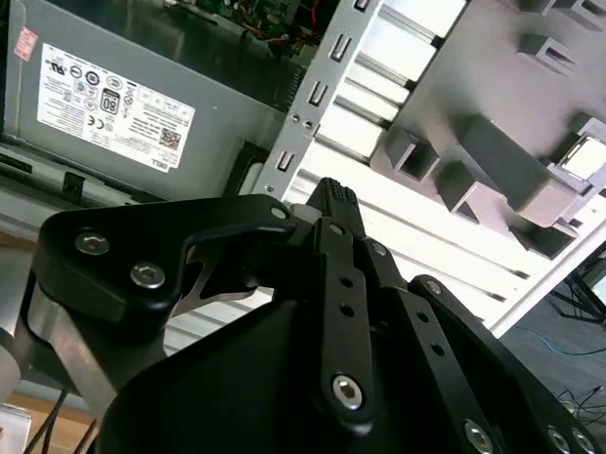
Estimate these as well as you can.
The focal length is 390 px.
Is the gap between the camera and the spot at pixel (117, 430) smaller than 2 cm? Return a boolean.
false
